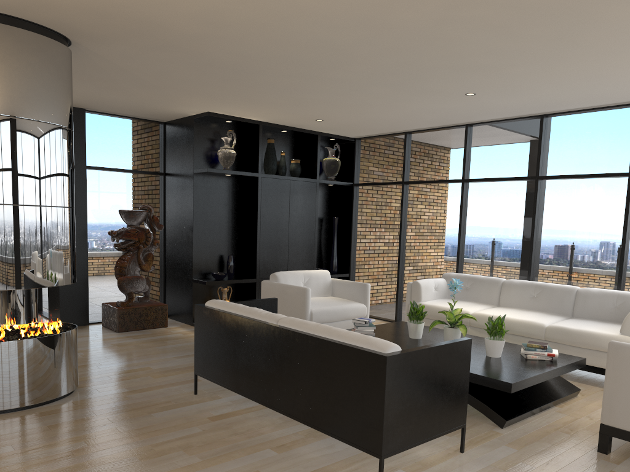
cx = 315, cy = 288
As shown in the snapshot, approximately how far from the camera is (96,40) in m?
4.07

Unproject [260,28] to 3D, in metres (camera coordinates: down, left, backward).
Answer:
(-1.77, 0.37, -3.70)

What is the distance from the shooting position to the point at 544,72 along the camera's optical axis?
4.50 metres

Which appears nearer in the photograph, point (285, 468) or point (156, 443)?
point (285, 468)

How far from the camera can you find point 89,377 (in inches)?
190

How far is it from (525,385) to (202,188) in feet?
15.7

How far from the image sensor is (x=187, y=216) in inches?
283

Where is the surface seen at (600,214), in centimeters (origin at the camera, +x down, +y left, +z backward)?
(-79, -306, -582)

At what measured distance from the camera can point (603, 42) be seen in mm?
3752

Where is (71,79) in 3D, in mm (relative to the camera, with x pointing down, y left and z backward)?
(-1585, 1853, -4126)

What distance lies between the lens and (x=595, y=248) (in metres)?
5.88

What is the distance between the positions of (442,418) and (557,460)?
0.83 meters

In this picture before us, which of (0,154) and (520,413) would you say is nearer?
(0,154)

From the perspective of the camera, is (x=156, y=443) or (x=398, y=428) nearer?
(x=398, y=428)

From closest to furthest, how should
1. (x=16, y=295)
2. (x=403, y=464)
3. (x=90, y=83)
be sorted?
(x=403, y=464) < (x=16, y=295) < (x=90, y=83)

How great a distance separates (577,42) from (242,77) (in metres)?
2.78

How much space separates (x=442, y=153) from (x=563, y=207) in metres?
1.82

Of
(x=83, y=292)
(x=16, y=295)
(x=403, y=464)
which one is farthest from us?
(x=83, y=292)

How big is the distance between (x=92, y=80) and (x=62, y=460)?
3.78 m

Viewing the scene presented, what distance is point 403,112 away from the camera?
633 cm

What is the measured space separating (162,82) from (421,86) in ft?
8.19

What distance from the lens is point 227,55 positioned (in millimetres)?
4344

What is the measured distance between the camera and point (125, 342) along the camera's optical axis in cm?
621
